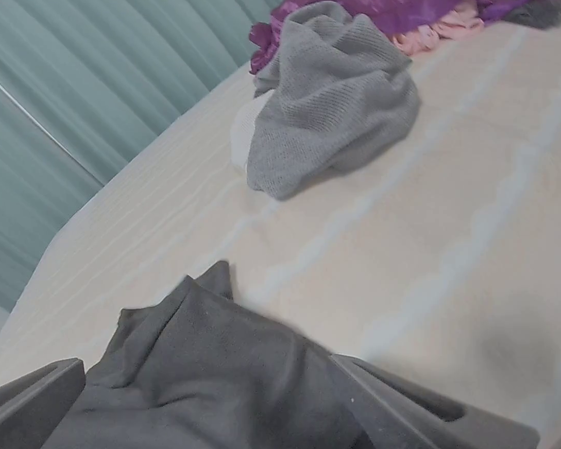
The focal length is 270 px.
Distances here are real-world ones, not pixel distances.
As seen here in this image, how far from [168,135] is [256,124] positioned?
2.416 ft

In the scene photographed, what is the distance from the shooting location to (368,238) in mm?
175

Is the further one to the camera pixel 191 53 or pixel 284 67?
pixel 191 53

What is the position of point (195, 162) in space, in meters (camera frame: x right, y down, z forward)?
(-0.147, -0.111, 0.453)

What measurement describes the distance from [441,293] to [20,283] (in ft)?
7.920

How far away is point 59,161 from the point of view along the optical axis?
111.2cm

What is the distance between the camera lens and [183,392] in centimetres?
13.5

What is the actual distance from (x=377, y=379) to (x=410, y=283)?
3.06 inches

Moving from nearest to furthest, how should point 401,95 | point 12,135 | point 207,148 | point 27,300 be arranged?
point 401,95 → point 207,148 → point 27,300 → point 12,135

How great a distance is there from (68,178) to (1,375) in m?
1.232

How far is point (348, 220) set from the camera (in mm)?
193

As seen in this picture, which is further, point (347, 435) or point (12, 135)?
point (12, 135)

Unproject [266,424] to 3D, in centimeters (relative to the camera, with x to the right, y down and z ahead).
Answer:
(-0.1, 9.3, 10.9)

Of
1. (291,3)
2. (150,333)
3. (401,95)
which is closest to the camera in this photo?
(150,333)

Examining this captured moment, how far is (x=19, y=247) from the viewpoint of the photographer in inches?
49.26

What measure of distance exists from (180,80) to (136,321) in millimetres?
1302

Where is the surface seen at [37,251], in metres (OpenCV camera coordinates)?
(-1.627, 0.185, 1.317)

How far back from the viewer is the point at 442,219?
0.157 m

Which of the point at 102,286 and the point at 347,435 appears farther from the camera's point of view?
the point at 102,286

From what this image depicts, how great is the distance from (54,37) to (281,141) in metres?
1.436

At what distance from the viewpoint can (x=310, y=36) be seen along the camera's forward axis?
0.680 feet

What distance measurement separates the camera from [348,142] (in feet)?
0.667

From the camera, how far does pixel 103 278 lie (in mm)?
337
